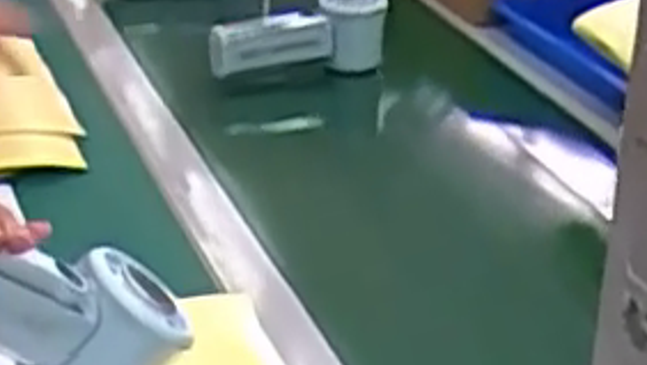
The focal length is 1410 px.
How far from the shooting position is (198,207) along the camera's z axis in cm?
109.2

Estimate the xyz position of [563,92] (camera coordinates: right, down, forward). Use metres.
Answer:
(0.235, -0.087, 1.377)

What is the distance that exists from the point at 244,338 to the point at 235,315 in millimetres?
19

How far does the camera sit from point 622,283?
0.403m

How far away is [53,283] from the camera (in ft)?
1.855

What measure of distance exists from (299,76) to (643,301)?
2.851 feet

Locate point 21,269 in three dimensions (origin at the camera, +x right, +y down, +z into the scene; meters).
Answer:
(-0.118, 0.034, 0.549)

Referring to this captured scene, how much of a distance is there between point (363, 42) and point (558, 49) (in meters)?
0.200

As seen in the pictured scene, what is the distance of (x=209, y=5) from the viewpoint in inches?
59.40

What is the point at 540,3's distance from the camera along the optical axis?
4.507 ft

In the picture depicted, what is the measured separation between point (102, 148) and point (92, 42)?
346mm

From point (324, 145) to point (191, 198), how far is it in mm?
254

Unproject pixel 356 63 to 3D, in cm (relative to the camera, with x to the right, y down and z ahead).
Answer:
(3.0, -10.6, 126.0)

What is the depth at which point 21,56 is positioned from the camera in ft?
3.734

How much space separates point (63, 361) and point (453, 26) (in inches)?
32.91

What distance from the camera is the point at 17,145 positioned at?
108.7cm

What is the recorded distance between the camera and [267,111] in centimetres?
126.7

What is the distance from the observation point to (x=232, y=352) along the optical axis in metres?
0.823
